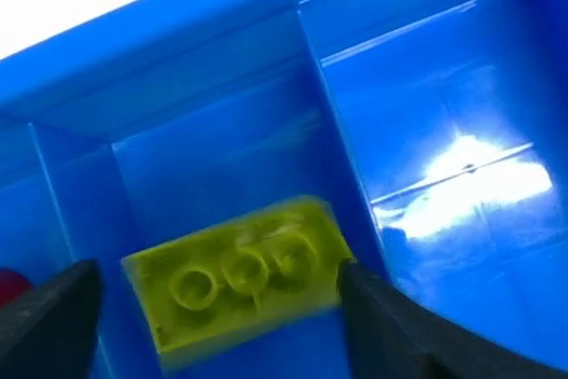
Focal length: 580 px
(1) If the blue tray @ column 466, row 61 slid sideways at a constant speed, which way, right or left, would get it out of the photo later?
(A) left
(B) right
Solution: A
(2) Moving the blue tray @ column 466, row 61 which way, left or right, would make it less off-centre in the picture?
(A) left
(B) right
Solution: A
